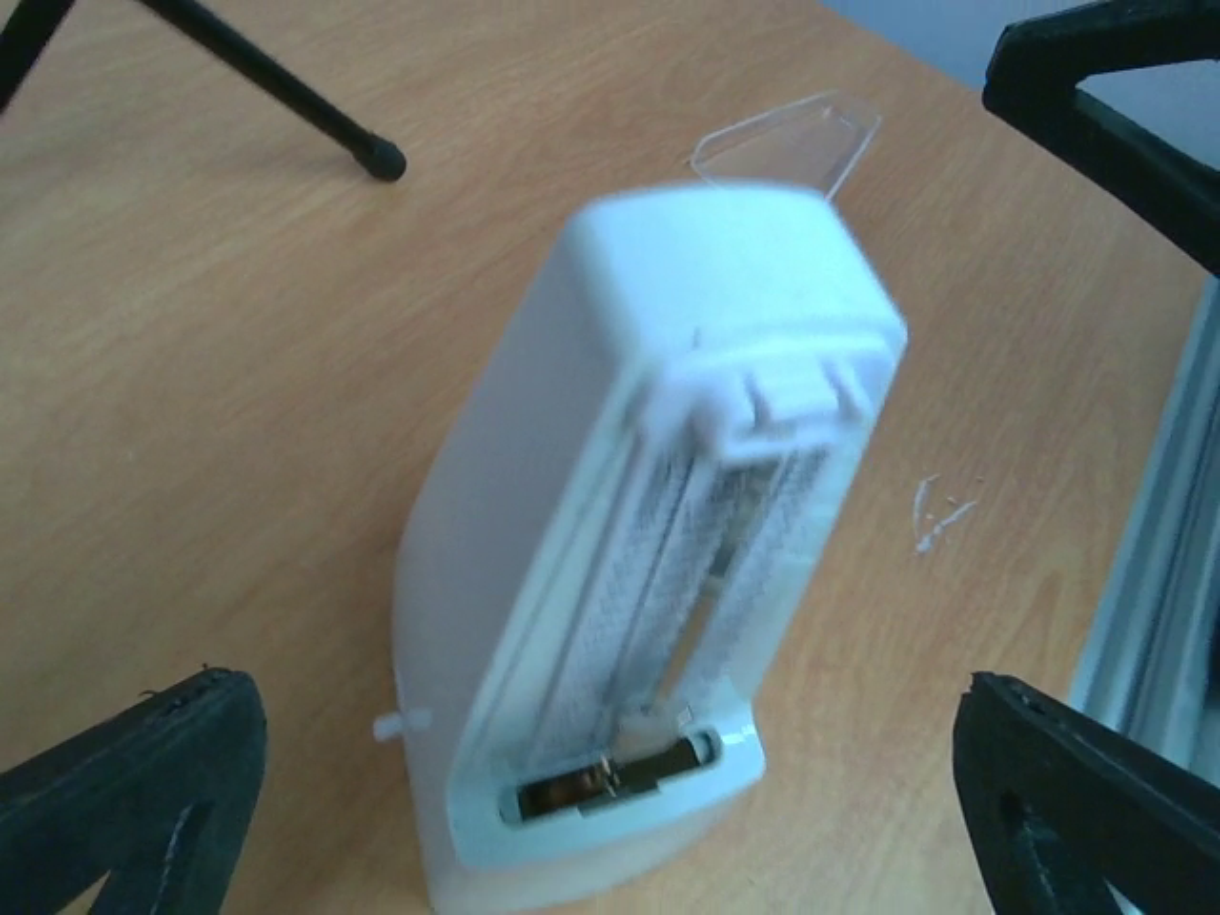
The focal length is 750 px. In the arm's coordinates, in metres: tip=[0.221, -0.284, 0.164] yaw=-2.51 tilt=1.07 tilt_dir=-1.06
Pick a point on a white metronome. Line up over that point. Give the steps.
White metronome: pixel (620, 525)
Where the gripper would land: (525, 823)
Error right in the image: about -0.002 m
Error up in the image: about 0.020 m
Image right, in the arm's axes = (cos(yaw), sin(yaw)) = (cos(-2.51), sin(-2.51)) = (-0.807, -0.590)
Image up, in the arm's axes = (-sin(yaw), cos(yaw)) = (0.590, -0.807)
Move = error right * image right + error up * image up = -0.002 * (-0.807, -0.590) + 0.020 * (0.590, -0.807) = (0.013, -0.015) m
New position = tip + move = (0.221, -0.284) + (0.013, -0.015) = (0.234, -0.299) m
Length of the move = sqrt(0.013^2 + (-0.015)^2) = 0.01985 m
Lined up before moving (within 0.02 m)? 0.01985 < 0.02, so yes
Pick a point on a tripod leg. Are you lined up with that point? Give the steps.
Tripod leg: pixel (384, 161)
Where the gripper would land: (525, 823)
Error right in the image: about -0.085 m
Error up in the image: about 0.285 m
Image right, in the arm's axes = (cos(yaw), sin(yaw)) = (cos(-2.51), sin(-2.51)) = (-0.807, -0.590)
Image up, in the arm's axes = (-sin(yaw), cos(yaw)) = (0.590, -0.807)
Move = error right * image right + error up * image up = -0.085 * (-0.807, -0.590) + 0.285 * (0.590, -0.807) = (0.237, -0.180) m
New position = tip + move = (0.221, -0.284) + (0.237, -0.180) = (0.458, -0.464) m
Length of the move = sqrt(0.237^2 + (-0.180)^2) = 0.298 m
Lined up (within 0.02 m)? 0.298 >= 0.02, so no
